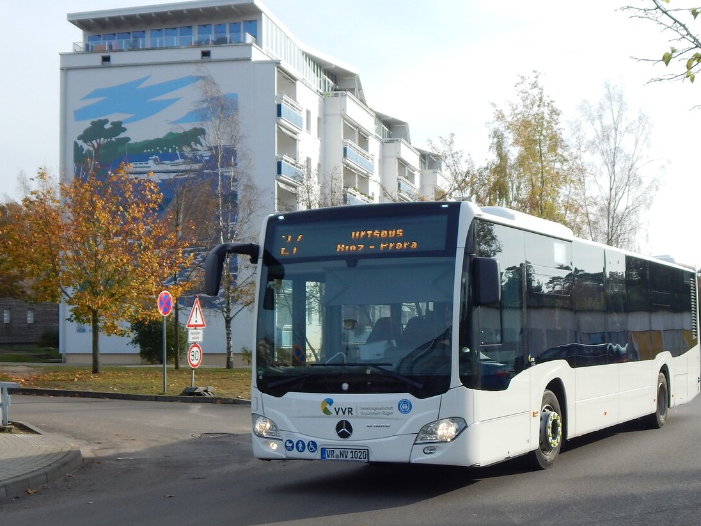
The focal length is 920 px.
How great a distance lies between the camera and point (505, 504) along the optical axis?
28.5ft

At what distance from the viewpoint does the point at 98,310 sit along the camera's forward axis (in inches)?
1198

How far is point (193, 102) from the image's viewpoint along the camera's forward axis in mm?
52228

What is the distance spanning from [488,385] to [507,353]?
62cm

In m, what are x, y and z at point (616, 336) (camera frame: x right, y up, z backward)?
(3.95, -1.09, -13.58)

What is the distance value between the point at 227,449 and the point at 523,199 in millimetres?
31522

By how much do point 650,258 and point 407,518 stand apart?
9187 millimetres

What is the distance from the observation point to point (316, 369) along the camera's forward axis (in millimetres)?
9393

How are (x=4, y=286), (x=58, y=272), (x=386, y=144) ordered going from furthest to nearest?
1. (x=386, y=144)
2. (x=4, y=286)
3. (x=58, y=272)

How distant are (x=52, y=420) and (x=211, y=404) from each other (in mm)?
5013

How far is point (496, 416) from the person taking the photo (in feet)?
31.0

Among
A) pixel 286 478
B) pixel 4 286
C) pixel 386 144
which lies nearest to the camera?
pixel 286 478

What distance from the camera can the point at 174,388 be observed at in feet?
84.8

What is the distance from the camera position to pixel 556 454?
11152 millimetres

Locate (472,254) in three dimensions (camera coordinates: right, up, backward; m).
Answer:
(1.25, 0.09, -9.33)

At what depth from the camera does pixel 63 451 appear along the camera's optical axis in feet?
41.5

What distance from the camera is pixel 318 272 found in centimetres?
968

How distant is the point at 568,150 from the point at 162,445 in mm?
34886

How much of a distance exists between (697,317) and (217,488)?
12158mm

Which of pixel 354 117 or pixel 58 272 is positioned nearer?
pixel 58 272

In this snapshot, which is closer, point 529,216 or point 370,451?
point 370,451

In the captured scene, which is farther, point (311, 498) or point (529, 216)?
point (529, 216)

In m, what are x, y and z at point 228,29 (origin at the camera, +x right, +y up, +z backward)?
(-7.46, 14.33, -56.19)
